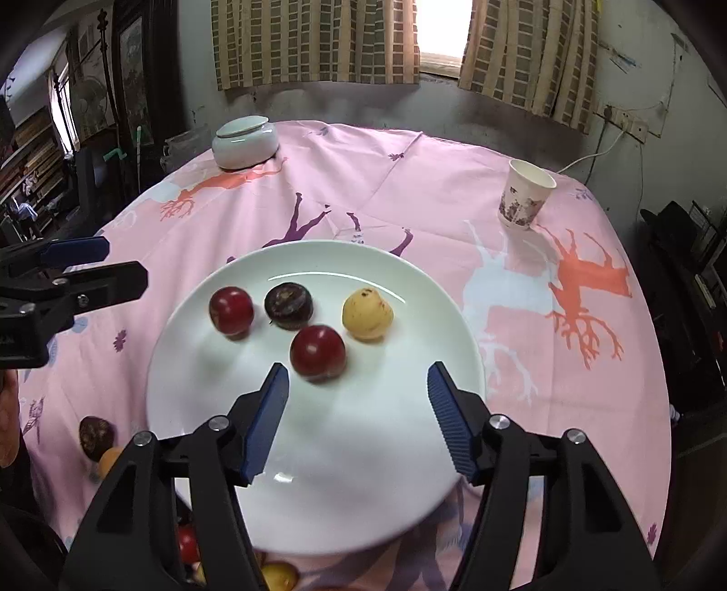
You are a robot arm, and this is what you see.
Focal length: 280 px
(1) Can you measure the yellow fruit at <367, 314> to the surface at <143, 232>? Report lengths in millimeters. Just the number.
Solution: 399
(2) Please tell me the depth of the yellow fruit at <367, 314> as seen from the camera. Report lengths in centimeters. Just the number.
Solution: 20.0
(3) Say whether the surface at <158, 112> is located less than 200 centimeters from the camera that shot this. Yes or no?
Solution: Yes
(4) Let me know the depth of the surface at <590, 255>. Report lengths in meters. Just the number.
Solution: 0.289
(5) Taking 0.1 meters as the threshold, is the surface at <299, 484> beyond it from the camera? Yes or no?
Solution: Yes
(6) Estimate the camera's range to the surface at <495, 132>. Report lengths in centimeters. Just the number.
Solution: 81.1
